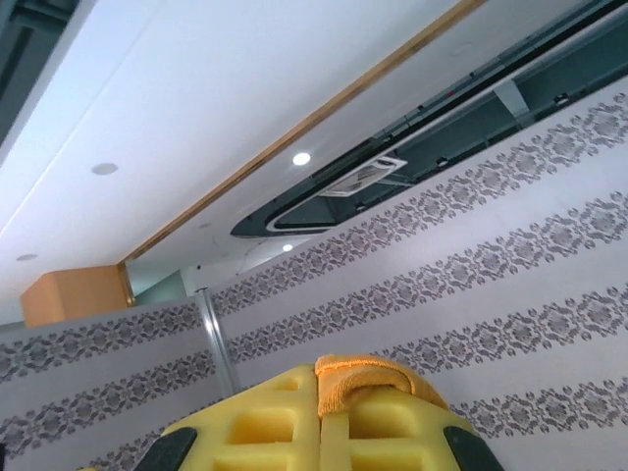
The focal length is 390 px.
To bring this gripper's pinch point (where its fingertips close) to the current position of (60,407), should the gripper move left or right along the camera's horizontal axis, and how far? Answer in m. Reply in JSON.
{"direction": "left", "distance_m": 0.503}

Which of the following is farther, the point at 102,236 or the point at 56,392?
the point at 102,236

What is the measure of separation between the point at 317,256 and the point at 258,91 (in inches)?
61.57

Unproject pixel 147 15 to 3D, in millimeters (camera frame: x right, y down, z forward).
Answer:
(-653, -880, 1497)

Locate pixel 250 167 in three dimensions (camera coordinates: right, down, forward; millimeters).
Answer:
(-486, -553, 2952)

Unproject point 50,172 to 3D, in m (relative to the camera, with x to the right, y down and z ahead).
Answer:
(-1.500, -0.384, 2.173)

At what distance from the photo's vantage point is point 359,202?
4.25 metres

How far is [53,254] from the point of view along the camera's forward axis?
321.8cm

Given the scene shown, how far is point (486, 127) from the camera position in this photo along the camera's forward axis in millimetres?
3237

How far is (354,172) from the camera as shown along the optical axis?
3492mm

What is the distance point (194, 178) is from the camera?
2.87m

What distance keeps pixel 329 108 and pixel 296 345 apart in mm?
1961

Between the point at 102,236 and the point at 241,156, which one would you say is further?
the point at 102,236

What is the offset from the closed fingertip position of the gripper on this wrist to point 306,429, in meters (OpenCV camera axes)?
(-0.002, -0.004, -0.029)

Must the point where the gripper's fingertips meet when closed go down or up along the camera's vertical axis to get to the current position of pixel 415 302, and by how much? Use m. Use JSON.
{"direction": "down", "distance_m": 0.092}

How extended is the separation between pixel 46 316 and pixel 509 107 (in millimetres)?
4479

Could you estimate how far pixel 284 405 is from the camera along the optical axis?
7.1cm

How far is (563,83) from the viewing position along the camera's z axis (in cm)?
285.8

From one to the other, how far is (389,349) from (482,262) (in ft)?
0.88

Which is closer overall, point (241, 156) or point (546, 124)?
point (546, 124)

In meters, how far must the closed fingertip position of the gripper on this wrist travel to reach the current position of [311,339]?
0.86

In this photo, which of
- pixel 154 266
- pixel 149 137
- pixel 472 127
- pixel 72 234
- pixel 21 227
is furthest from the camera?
pixel 154 266

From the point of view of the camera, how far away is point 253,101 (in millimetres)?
2231

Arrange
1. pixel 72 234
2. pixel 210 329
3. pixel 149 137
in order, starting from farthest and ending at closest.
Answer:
1. pixel 72 234
2. pixel 149 137
3. pixel 210 329

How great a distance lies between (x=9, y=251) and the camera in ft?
9.40

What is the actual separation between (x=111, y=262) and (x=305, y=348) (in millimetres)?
3613

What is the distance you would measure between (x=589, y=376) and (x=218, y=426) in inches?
29.10
